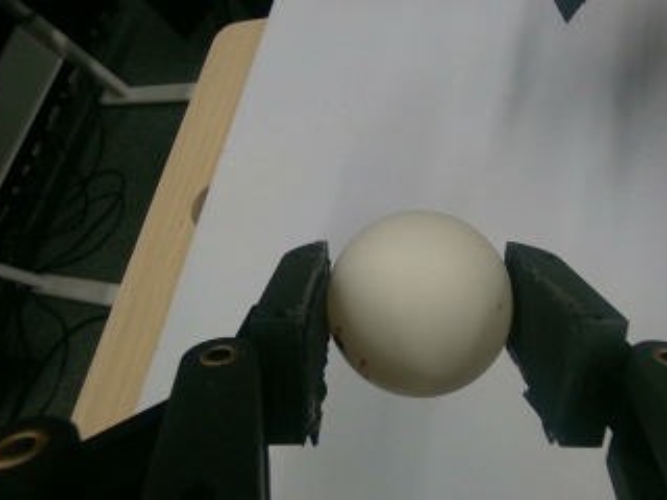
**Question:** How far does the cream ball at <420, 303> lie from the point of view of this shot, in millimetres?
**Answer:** It's roughly 76 mm from the lens.

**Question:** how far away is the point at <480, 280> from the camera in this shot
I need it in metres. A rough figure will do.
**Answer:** About 0.08 m from the camera.

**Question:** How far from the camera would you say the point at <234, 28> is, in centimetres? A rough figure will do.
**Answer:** 59 cm from the camera.

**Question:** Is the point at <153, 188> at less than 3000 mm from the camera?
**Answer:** yes

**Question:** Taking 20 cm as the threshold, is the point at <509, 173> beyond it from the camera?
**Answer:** yes

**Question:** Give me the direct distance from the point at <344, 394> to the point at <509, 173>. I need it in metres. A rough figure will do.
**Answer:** Estimated: 0.21 m.

